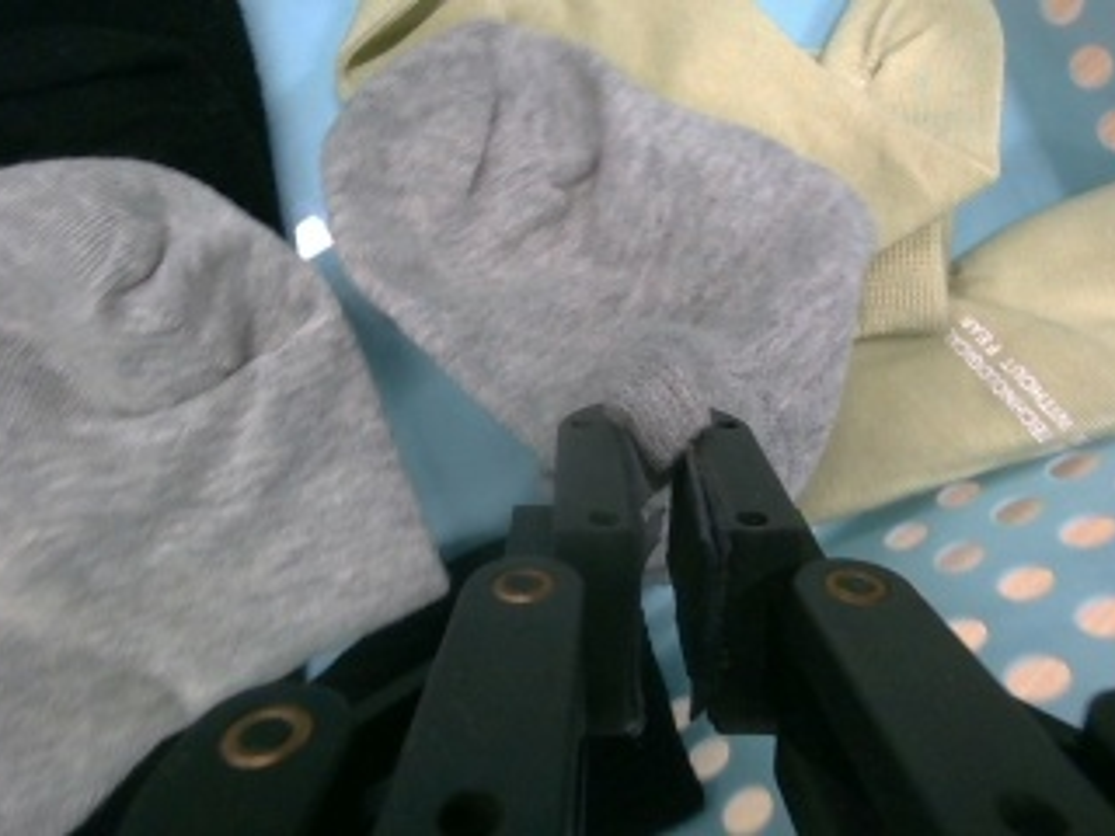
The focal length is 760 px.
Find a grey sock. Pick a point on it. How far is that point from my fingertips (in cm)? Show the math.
Where the fingertips would meet: pixel (639, 468), depth ≈ 11.4 cm
Grey sock: pixel (496, 203), depth ≈ 12.6 cm
Ahead = object depth - fingertip depth = 12.6 - 11.4 = 1.2 cm
Right of the fingertips ≈ -2.3 cm
Down from the fingertips ≈ -4.3 cm
Distance = sqrt(ahead^2 + right^2 + down^2) = sqrt(1.2^2 + (-2.3)^2 + (-4.3)^2) = 5.0 cm
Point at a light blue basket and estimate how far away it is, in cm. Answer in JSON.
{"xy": [1109, 562], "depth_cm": 12.0}
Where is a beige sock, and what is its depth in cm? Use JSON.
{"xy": [1050, 370], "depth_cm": 14.5}
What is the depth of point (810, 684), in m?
0.07
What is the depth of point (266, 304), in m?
0.12
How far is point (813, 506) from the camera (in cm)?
16.2
